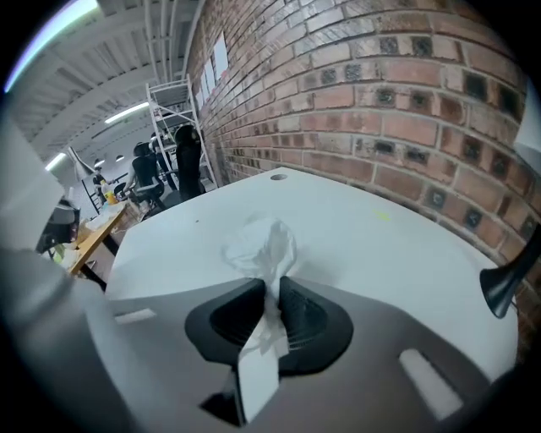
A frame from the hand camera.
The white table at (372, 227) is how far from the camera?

Around 184 mm.

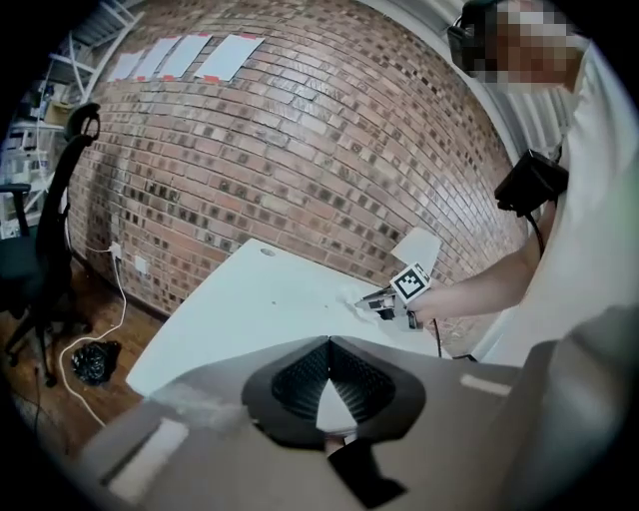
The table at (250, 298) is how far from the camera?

Around 290 mm.

